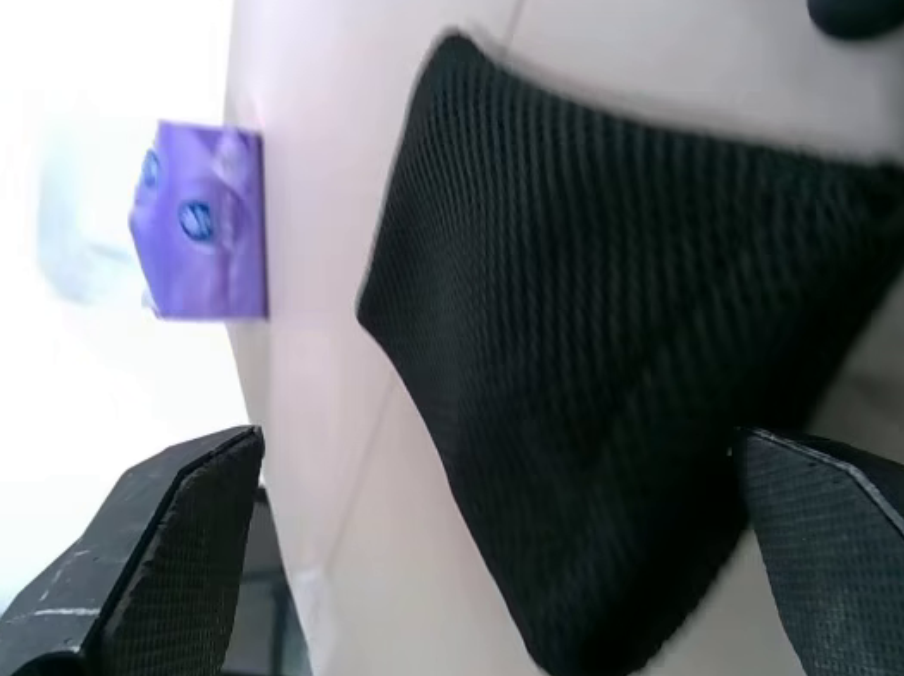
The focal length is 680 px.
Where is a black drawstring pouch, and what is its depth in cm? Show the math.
Pixel: (600, 289)
Opposite edges: (549, 671), (688, 133)
Size in the image = sqrt((688 - 549)^2 + (671 - 133)^2) = 556 px
Actual size ≈ 9.0 cm
Depth = focal length * actual size / size in the image = 680 * 9.0 / 556 = 11.0 cm
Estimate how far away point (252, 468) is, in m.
0.097
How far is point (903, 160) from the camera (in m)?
0.078
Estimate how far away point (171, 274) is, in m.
0.377
